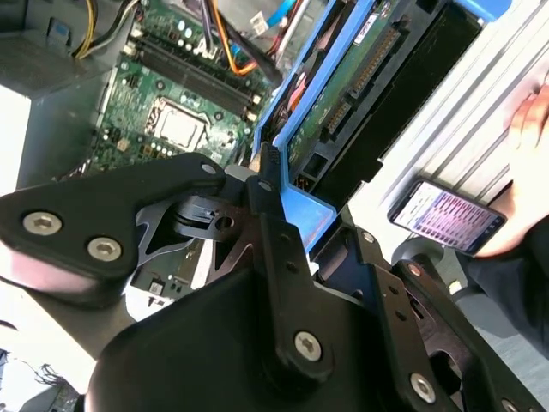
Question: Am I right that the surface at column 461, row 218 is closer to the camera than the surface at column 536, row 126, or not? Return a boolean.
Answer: false

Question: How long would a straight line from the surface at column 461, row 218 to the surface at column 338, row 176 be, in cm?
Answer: about 42.9 cm

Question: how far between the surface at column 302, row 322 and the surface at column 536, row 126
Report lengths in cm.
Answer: about 45.9 cm

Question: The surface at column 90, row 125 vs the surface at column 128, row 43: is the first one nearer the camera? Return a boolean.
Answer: false

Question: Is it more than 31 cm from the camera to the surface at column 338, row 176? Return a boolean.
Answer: false

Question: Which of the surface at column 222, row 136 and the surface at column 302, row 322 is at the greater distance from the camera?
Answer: the surface at column 222, row 136

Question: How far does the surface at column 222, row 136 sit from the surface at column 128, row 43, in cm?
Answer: about 14.2 cm

